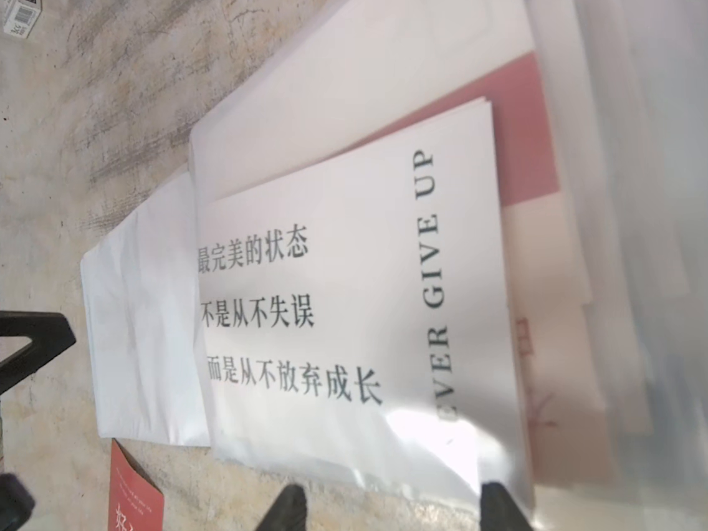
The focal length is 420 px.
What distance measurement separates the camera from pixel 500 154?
0.095 meters

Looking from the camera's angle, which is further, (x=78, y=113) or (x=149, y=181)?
(x=78, y=113)

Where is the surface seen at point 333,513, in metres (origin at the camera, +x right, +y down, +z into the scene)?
(-0.008, 0.103, 0.186)

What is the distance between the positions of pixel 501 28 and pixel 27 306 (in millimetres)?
616

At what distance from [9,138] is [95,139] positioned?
12.23 inches

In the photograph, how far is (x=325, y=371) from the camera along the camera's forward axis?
5.35 inches

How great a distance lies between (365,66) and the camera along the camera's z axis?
4.80 inches

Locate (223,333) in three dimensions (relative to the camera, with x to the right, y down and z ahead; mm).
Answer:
(-53, 26, 178)

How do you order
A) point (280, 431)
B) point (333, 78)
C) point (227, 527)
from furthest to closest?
point (227, 527)
point (280, 431)
point (333, 78)

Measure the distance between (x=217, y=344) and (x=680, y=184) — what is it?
170mm

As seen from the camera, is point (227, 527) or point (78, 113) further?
point (78, 113)

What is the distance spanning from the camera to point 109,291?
351 millimetres

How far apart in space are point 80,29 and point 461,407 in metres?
0.449

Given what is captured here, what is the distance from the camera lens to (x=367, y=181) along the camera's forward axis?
0.395 ft

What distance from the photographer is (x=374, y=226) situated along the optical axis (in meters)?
0.118

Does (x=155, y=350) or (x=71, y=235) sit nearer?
(x=155, y=350)

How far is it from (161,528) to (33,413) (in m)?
0.330

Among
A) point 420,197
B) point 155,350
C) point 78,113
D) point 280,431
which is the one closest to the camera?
point 420,197

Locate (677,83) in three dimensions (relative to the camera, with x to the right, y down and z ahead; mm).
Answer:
(81, -42, 98)

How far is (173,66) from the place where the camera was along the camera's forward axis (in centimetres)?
27.6

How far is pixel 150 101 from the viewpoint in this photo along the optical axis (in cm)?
29.9

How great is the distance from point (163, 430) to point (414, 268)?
254 mm

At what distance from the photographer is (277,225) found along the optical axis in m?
0.150
